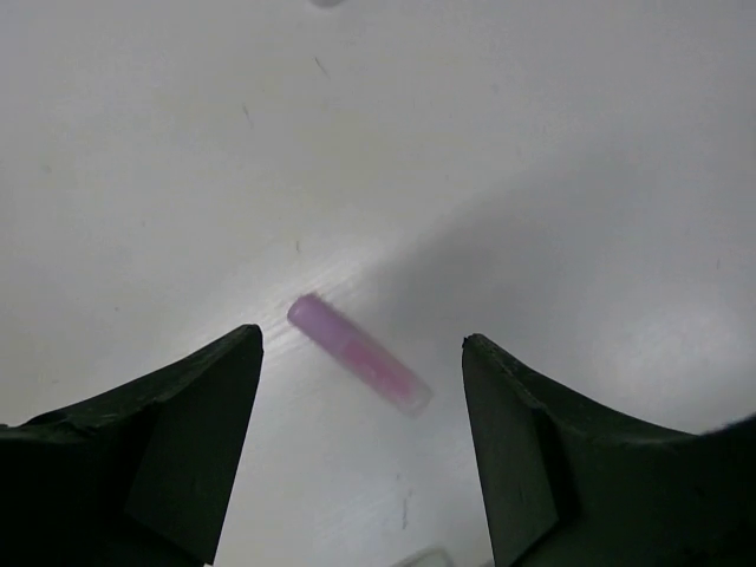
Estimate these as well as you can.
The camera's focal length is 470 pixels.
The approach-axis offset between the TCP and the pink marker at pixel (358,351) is 0.091 meters.
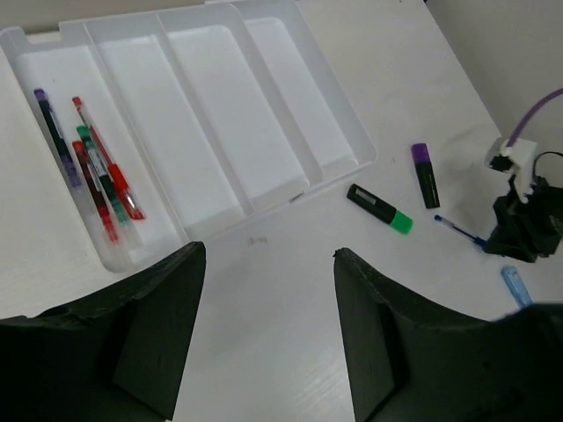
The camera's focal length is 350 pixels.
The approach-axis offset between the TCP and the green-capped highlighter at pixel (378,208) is 0.228 meters.
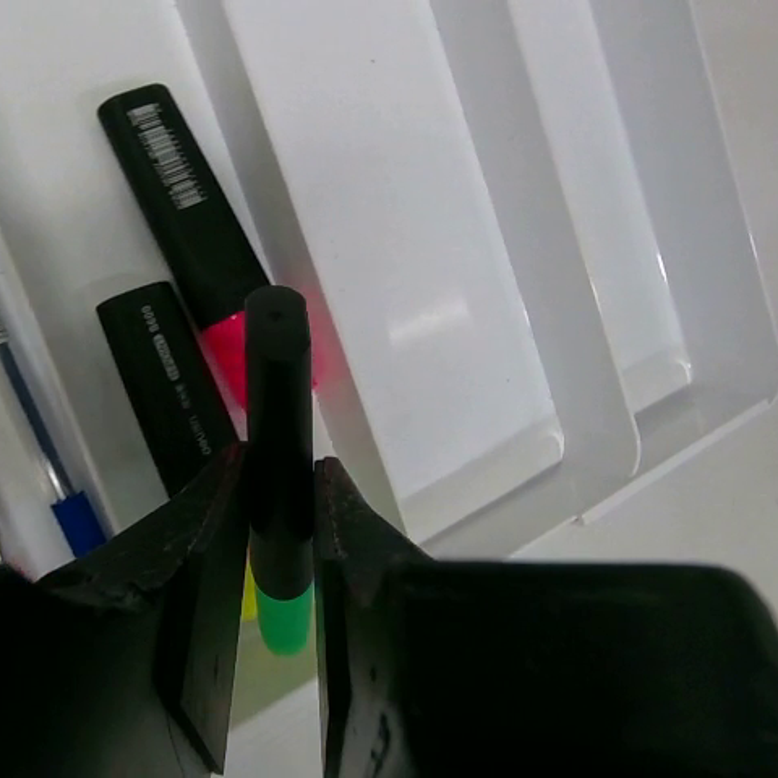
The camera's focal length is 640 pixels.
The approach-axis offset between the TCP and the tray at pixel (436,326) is 0.093 meters.
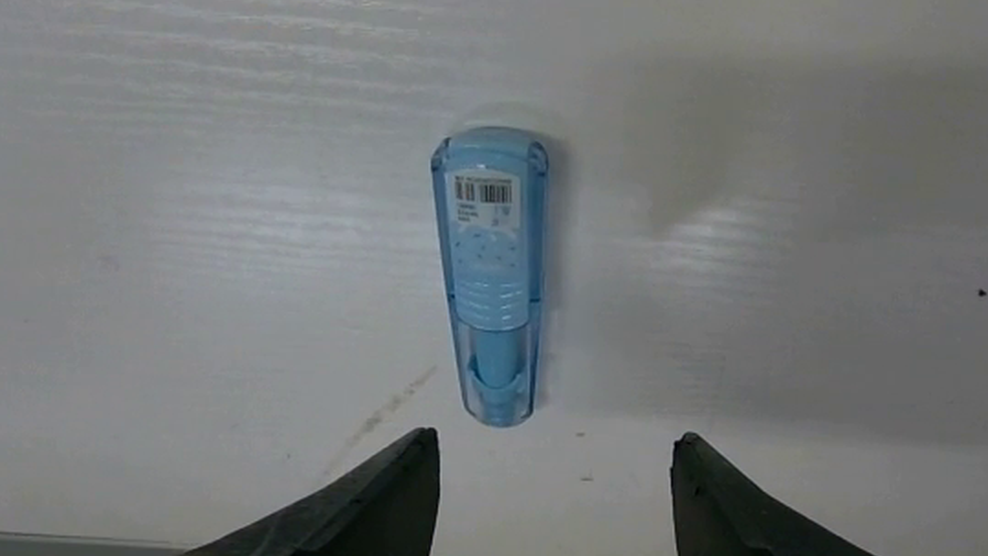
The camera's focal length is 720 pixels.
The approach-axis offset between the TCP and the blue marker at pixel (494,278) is 0.048 meters.
